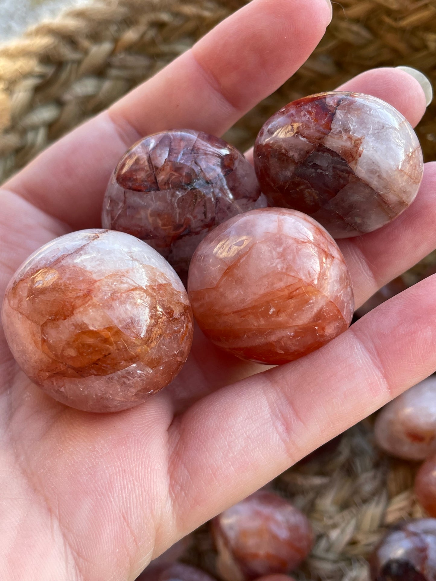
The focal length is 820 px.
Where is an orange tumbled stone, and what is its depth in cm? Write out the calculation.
Pixel: (270, 286)
Endpoints: (190, 269), (353, 303)
Apparent span = sqrt((353 - 190)^2 + (303 - 269)^2) = 167 px
Physical span: about 3.2 cm
Depth = focal length * physical span / apparent span = 820 * 3.2 / 167 = 15.7 cm
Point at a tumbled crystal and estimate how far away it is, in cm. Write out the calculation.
Pixel: (340, 161)
Endpoints: (255, 144), (421, 177)
Apparent span = sqrt((421 - 255)^2 + (177 - 144)^2) = 169 px
Physical span: about 3.5 cm
Depth = focal length * physical span / apparent span = 820 * 3.5 / 169 = 17.0 cm
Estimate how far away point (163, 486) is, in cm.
15.4
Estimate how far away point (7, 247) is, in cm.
18.6
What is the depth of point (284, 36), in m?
0.182
